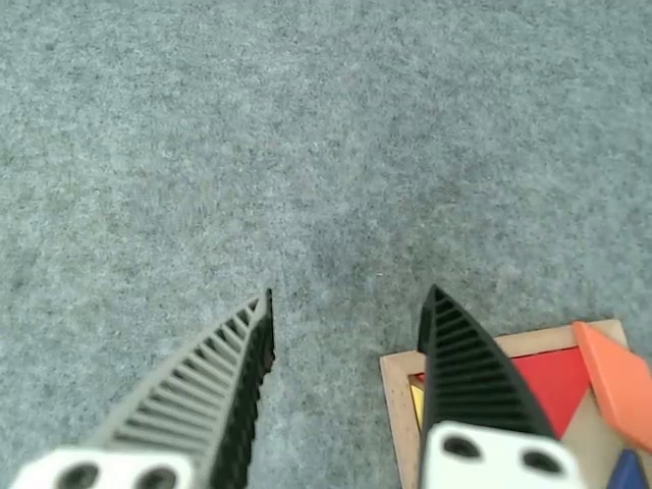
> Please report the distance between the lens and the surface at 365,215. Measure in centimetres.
around 19.6 cm
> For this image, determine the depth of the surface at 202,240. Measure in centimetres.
around 19.0 cm
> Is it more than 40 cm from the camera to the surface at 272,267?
no
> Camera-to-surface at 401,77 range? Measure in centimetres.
around 20.5 cm
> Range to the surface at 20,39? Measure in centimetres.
around 18.9 cm
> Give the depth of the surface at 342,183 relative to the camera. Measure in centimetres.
around 19.8 cm
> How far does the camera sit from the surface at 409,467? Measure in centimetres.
around 18.1 cm
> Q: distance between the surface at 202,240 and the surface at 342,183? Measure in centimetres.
around 6.4 cm
